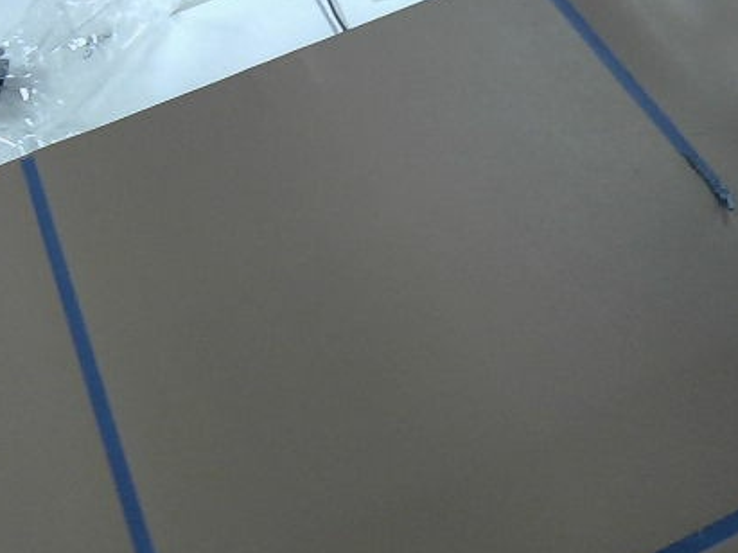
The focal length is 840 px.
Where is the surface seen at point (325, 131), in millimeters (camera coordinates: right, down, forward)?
(-29, -99, 567)

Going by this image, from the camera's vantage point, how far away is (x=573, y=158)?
1.821ft

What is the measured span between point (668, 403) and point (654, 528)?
70 millimetres

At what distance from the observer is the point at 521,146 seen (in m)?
0.560

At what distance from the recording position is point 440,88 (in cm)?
58.2

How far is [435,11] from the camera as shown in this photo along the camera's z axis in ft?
2.013

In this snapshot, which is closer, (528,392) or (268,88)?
(528,392)

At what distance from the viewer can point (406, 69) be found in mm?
590

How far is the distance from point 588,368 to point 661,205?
0.123 meters

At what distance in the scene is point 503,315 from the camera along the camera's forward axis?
1.660ft

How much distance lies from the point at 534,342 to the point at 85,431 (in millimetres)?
264

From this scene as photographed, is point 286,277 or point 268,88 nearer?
point 286,277

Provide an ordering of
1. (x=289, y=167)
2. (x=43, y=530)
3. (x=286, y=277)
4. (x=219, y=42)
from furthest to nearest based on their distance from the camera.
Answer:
(x=219, y=42) → (x=289, y=167) → (x=286, y=277) → (x=43, y=530)

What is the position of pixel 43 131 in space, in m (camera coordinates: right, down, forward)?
(-0.275, -0.122, 0.684)

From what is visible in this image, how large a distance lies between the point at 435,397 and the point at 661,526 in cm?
13.1

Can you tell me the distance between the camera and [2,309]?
509 mm

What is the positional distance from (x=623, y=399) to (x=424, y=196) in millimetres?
170

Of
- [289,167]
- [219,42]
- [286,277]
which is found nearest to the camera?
[286,277]

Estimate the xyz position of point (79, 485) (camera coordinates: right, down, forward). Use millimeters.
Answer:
(-161, 117, 461)

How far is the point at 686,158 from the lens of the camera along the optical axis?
0.555 metres

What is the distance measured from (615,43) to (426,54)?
132mm

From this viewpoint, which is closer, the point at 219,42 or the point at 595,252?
the point at 595,252

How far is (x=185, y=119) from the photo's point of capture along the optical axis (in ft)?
1.877
